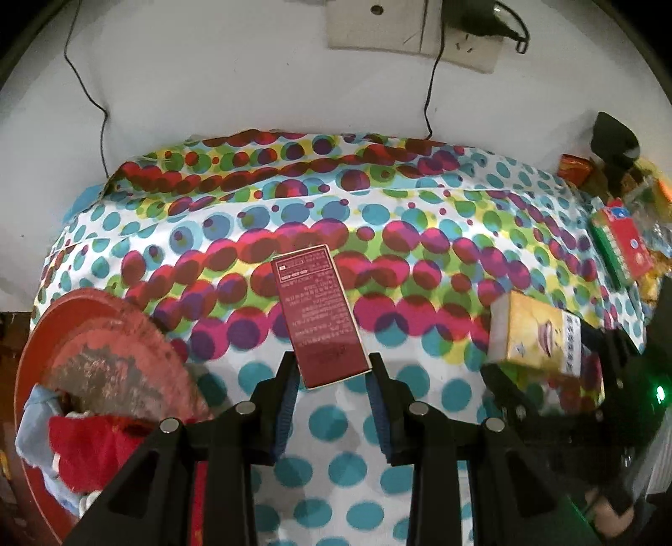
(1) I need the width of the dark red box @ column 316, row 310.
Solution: 3 cm
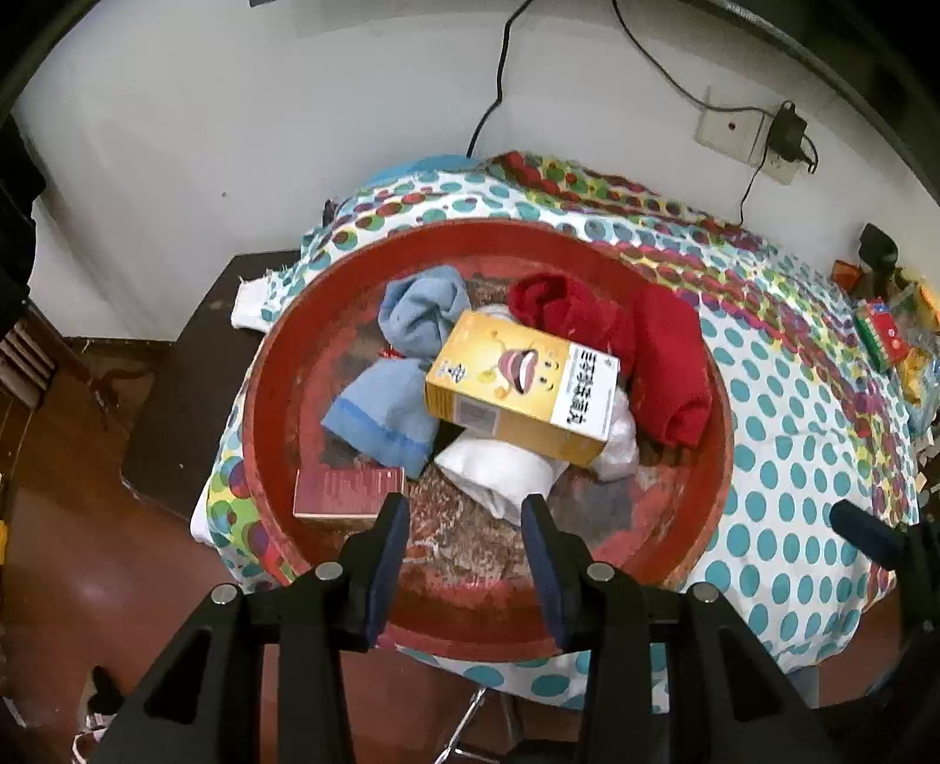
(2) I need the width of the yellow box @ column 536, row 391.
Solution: 6 cm
